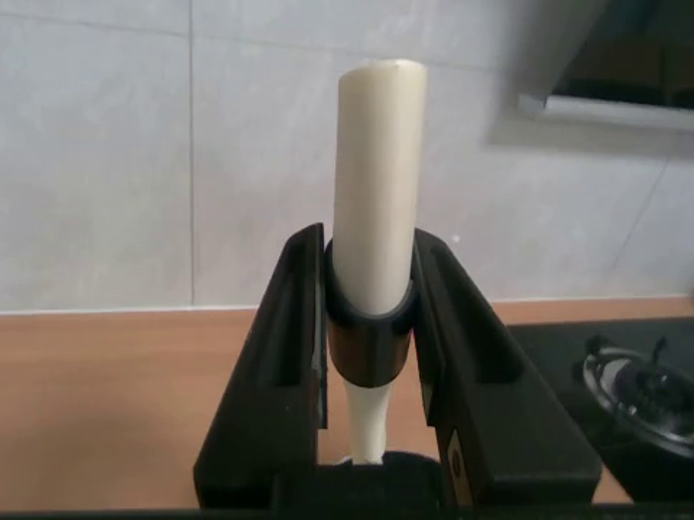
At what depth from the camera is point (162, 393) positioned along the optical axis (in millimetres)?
586

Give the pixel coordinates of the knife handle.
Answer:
(379, 130)

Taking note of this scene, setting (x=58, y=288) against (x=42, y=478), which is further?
(x=58, y=288)

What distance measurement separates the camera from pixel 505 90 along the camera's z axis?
0.626 m

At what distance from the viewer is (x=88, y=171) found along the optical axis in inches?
23.64

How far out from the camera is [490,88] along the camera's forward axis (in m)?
0.626

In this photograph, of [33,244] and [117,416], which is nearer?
[117,416]

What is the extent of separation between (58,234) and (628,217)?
0.894m

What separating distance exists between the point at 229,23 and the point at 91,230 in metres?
0.343

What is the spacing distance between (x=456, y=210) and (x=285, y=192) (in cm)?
25.5

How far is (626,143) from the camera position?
74.1cm

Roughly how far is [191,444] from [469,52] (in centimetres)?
57.9

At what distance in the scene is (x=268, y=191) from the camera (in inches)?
26.83

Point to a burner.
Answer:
(658, 397)

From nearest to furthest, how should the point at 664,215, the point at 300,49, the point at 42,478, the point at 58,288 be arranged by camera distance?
the point at 42,478 → the point at 300,49 → the point at 58,288 → the point at 664,215

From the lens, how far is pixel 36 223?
62.4cm

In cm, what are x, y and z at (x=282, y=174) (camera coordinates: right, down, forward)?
(-9.2, -12.3, 66.9)

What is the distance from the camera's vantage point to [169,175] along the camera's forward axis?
0.632 meters

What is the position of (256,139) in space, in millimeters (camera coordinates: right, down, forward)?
(-120, -160, 619)
